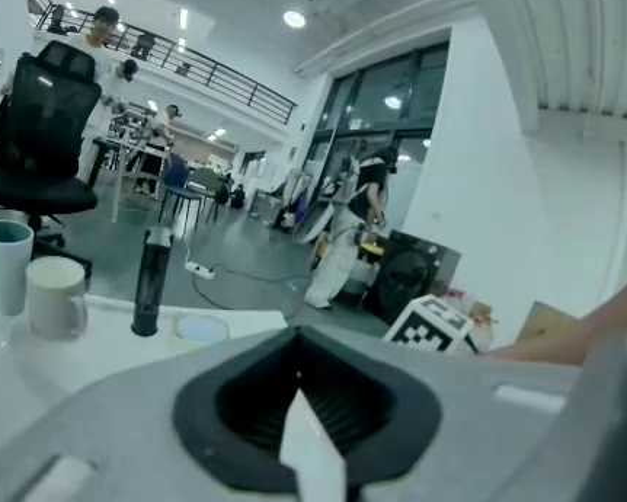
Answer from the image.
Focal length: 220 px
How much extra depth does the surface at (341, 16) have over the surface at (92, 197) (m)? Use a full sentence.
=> The camera's distance to the surface at (341, 16) is greater than its distance to the surface at (92, 197) by 2.61 meters.
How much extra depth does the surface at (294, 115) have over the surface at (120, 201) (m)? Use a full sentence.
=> The camera's distance to the surface at (294, 115) is greater than its distance to the surface at (120, 201) by 3.39 meters.
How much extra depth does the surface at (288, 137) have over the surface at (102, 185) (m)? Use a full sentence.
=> The camera's distance to the surface at (288, 137) is greater than its distance to the surface at (102, 185) by 3.25 meters.
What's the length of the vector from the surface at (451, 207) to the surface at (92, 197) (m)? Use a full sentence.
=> From the surface at (451, 207) to the surface at (92, 197) it is 3.16 meters.
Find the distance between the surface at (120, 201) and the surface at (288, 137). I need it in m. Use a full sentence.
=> The actual distance between the surface at (120, 201) and the surface at (288, 137) is close to 4.66 meters.
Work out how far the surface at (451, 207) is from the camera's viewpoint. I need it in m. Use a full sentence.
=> The camera sees the surface at (451, 207) at a depth of 2.40 meters.
